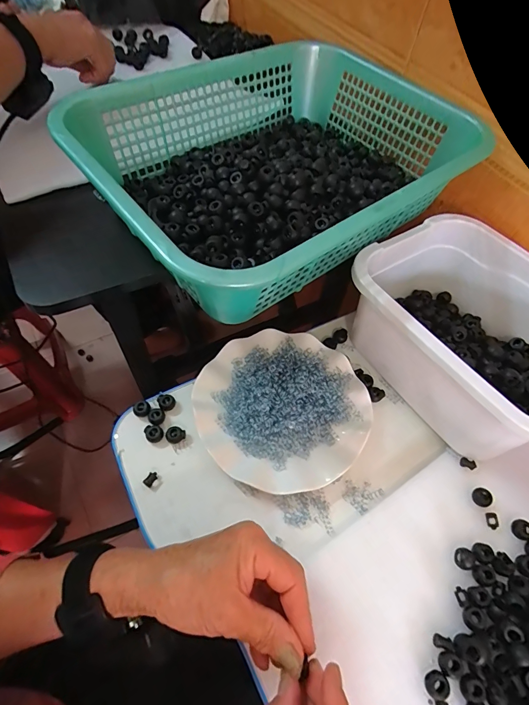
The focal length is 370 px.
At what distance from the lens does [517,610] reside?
0.307 m

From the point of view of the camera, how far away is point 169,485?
0.367 meters

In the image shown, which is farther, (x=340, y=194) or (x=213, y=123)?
(x=213, y=123)

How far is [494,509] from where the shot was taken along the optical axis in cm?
36.0

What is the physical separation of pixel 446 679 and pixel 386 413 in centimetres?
23.0

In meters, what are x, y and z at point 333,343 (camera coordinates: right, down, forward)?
(0.088, -0.011, 0.470)

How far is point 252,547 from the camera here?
0.257 m

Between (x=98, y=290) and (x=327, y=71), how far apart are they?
419mm

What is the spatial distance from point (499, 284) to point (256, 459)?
35.2 centimetres

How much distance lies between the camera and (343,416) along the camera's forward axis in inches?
15.70

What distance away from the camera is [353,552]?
0.340m

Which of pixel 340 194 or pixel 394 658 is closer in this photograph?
pixel 394 658

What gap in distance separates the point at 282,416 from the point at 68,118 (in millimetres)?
355

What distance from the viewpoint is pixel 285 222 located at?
35.1 cm

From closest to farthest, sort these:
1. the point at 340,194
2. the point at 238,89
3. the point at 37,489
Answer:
the point at 340,194 → the point at 238,89 → the point at 37,489

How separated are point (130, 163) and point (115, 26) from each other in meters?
0.455

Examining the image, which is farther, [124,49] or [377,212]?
[124,49]

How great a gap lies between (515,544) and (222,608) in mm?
285

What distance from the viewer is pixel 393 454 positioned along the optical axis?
401mm

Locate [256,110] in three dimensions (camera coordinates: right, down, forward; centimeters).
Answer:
(-1.0, -32.2, 49.2)

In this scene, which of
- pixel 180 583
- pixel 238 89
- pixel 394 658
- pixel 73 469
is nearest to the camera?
pixel 180 583

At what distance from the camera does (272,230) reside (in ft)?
1.160

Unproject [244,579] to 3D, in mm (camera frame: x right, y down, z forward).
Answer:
(-14, 155, 252)
